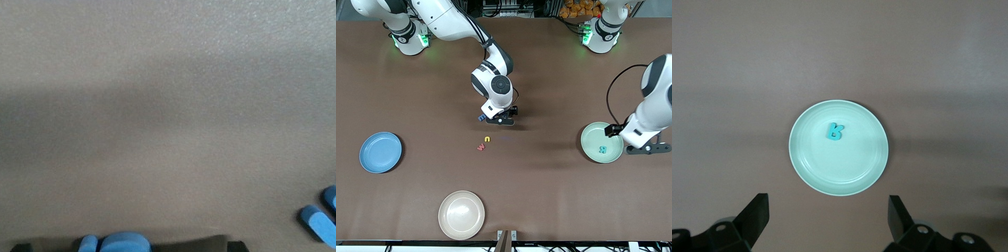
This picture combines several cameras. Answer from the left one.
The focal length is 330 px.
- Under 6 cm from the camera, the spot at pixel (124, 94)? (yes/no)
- No.
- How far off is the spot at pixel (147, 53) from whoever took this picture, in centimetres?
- 13.4 cm.
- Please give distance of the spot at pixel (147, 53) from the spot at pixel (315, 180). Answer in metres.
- 0.094 m.
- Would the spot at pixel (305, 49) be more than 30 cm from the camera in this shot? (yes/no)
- No.
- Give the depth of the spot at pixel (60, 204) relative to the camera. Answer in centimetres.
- 14.3 cm.
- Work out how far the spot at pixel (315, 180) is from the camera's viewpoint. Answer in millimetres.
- 150 mm.
